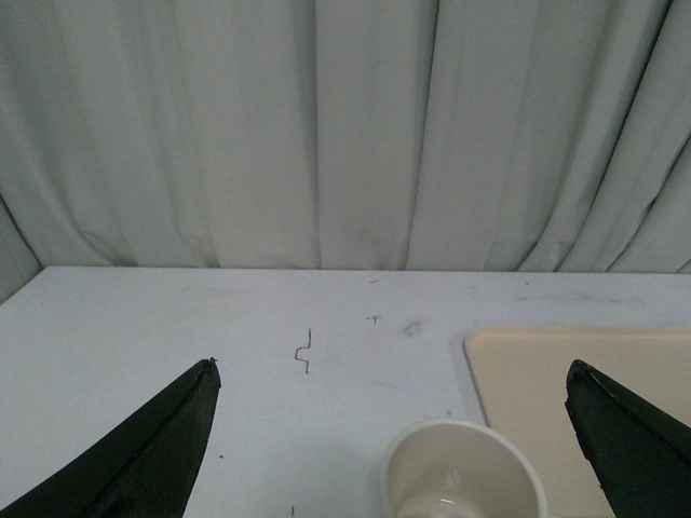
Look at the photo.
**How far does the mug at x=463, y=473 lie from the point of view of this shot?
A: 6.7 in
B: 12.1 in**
B

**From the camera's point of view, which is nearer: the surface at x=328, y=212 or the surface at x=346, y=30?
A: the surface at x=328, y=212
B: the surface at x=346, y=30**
B

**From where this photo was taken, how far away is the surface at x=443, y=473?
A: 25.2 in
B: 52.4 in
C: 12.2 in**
C

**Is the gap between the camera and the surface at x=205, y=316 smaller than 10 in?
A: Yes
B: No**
B

